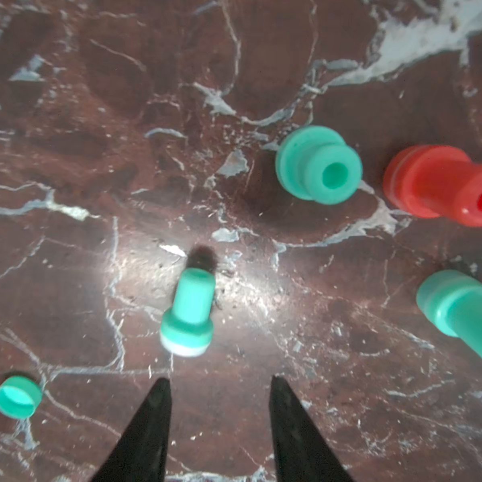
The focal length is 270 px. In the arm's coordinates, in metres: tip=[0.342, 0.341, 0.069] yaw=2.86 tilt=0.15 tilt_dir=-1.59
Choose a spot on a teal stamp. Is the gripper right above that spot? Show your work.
Teal stamp: at (186, 311)
Where the gripper would land: (224, 304)
Offset right in the image ≈ -0.018 m
Offset up in the image ≈ 0.007 m (as if seen from straight overhead; perspective puts the point's pixel below the landing spot)
Image right, in the arm's axes = (cos(yaw), sin(yaw)) = (cos(2.86), sin(2.86)) = (-0.961, 0.278)
Image up, in the arm's axes = (-sin(yaw), cos(yaw)) = (-0.278, -0.961)
Move = offset right * image right + offset up * image up = -0.018 * (-0.961, 0.278) + 0.007 * (-0.278, -0.961) = (0.015, -0.012) m
Goal = tip + move = (0.342, 0.341) + (0.015, -0.012) = (0.357, 0.329) m
Length of the move = sqrt(0.015^2 + (-0.012)^2) = 0.019 m
Lined up (within 0.02 m)? 0.019 < 0.02, so yes
